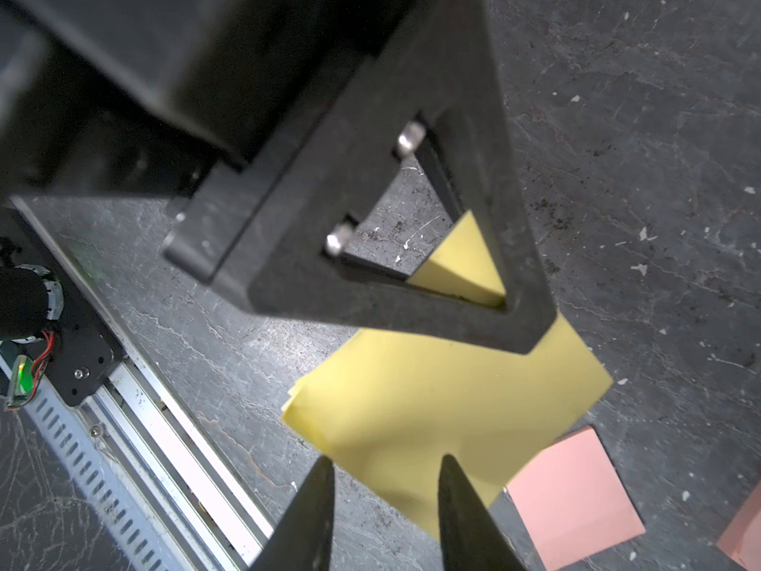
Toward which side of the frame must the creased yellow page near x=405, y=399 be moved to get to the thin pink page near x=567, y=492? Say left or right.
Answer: right
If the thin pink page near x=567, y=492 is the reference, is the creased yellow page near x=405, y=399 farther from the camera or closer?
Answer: closer
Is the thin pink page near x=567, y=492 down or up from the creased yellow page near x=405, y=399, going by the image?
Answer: down
